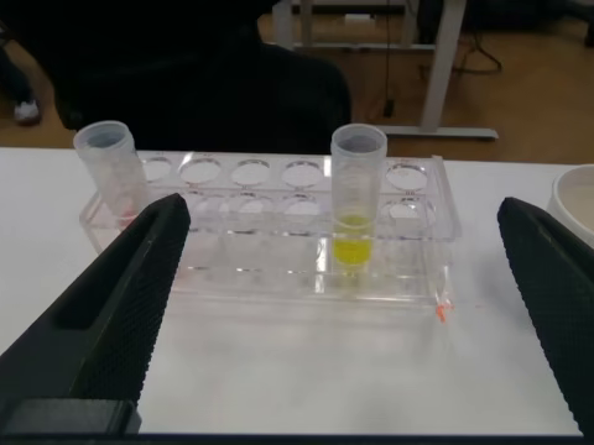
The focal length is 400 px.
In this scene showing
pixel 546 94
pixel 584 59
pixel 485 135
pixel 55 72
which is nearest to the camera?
pixel 55 72

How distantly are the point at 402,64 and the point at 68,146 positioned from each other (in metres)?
1.737

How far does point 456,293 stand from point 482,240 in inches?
2.42

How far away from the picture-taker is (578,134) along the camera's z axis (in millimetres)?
1663

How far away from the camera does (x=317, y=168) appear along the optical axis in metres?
0.287

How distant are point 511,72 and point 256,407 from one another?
2.381 metres

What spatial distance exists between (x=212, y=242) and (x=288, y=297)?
77 millimetres

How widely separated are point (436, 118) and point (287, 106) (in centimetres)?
95.1

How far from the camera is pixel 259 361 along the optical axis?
0.258 metres

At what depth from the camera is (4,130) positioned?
1.868 m

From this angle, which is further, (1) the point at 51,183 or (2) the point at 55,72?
(2) the point at 55,72

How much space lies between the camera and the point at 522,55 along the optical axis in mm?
2243

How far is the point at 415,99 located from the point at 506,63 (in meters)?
0.683

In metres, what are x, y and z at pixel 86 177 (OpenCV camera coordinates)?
(-0.207, -0.044, 0.403)

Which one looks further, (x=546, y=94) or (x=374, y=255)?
(x=546, y=94)

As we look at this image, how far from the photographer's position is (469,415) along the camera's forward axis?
226 millimetres

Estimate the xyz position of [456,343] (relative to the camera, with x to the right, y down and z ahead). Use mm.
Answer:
(105, 79, 258)

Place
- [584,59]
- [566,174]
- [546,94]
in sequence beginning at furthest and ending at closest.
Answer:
[584,59]
[546,94]
[566,174]

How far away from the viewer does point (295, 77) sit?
34.10 inches

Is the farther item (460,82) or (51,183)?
(460,82)

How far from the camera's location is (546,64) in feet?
7.019

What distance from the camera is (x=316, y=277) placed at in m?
0.300

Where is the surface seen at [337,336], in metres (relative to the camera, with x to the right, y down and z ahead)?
(0.027, 0.077, 0.267)
